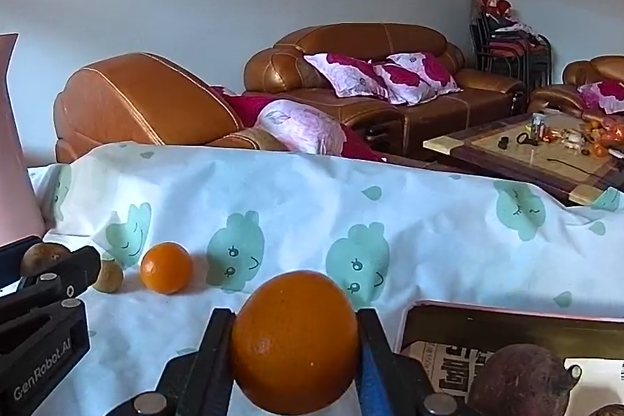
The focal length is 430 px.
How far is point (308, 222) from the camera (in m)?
0.312
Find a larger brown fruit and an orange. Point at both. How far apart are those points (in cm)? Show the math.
Larger brown fruit: pixel (521, 387), depth: about 15.4 cm
Orange: pixel (294, 336), depth: about 10.1 cm
Offset across the image: about 10.8 cm
Depth offset = 15.4 - 10.1 = 5.3 cm
Total distance = sqrt(offset across the image^2 + depth offset^2) = sqrt(10.8^2 + 5.3^2) = 12.0 cm
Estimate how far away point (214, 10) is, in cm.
241.1
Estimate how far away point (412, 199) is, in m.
0.296
